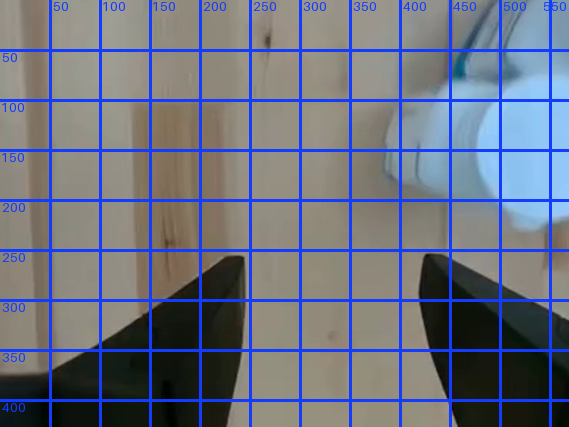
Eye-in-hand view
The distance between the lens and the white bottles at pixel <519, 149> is 124 mm.
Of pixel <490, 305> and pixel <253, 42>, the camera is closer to pixel <490, 305>.
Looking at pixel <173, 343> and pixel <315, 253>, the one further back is pixel <315, 253>.
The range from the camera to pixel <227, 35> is 201 mm.
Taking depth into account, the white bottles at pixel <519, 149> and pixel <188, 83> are 131 mm apart.
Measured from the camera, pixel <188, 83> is 203 mm away.
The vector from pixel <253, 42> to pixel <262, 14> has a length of 12 mm.
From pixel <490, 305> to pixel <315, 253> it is 135 mm.
